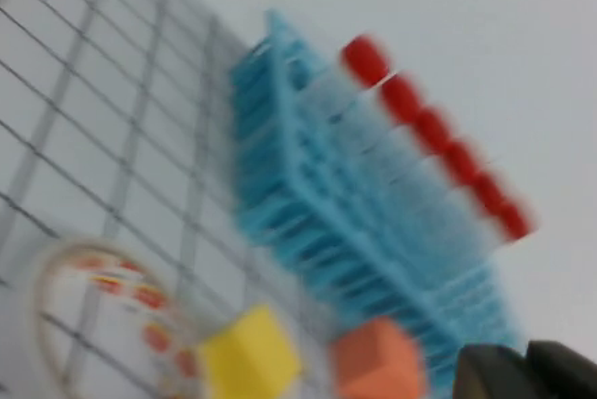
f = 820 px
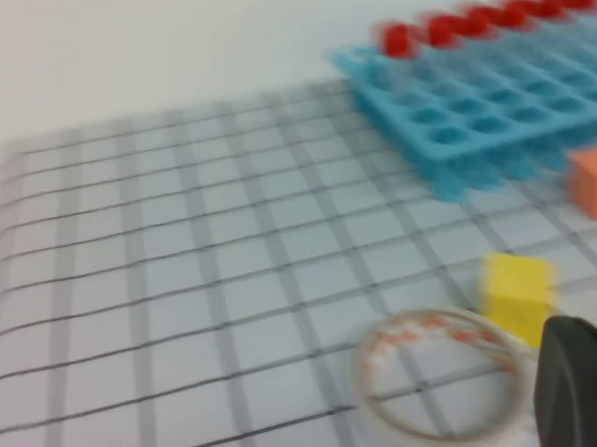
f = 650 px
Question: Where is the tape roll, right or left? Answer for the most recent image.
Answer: right

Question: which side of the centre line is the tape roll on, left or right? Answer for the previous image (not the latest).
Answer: left

